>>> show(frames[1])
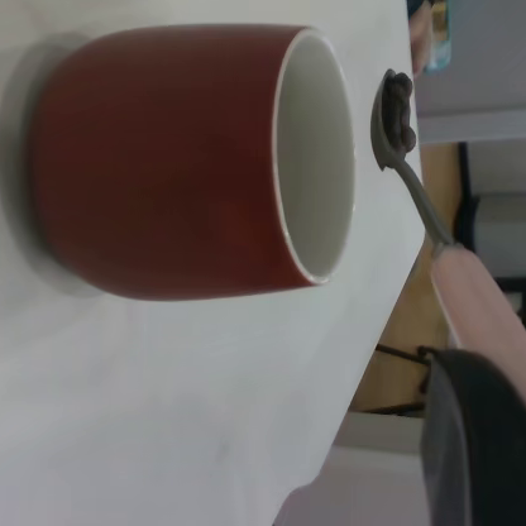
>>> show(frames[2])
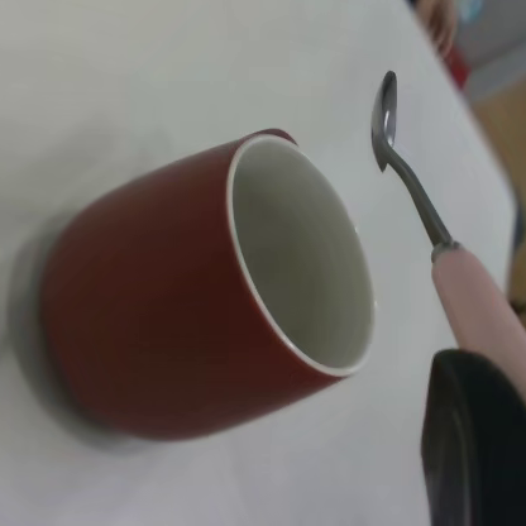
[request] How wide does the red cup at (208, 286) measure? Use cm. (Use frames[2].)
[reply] Approximately 11.3 centimetres.
